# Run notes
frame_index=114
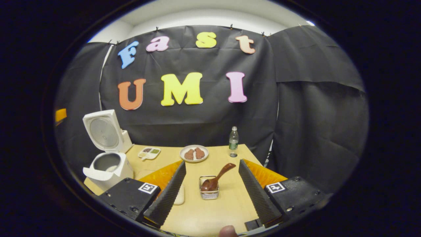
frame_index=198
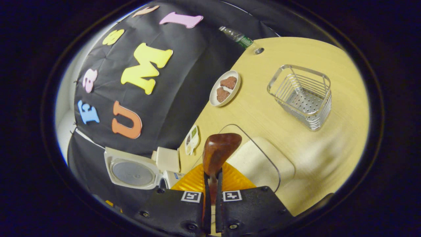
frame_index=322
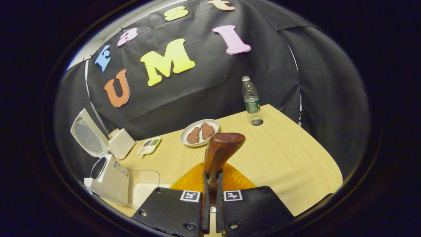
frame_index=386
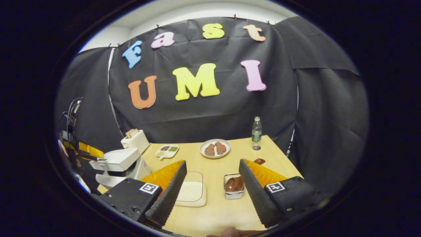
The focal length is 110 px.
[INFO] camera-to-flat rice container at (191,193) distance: 32cm
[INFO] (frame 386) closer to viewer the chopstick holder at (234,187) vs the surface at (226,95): the chopstick holder at (234,187)
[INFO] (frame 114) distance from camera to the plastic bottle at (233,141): 63cm
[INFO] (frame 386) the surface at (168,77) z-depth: 75cm
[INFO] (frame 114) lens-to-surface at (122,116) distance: 71cm
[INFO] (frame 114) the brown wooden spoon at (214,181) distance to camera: 32cm
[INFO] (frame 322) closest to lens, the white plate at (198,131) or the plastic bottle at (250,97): the plastic bottle
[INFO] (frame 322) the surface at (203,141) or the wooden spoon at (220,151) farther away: the surface at (203,141)
